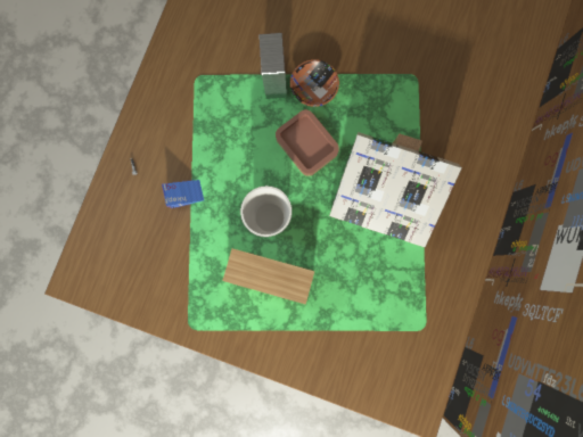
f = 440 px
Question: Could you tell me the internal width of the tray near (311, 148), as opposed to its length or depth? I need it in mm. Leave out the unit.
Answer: 64

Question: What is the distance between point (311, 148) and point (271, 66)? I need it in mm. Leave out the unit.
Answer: 163

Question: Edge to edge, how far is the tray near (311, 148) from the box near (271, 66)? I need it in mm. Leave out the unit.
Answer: 43

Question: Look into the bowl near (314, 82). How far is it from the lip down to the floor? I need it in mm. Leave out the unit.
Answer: 18

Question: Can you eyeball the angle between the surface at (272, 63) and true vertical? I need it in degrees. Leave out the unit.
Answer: 90

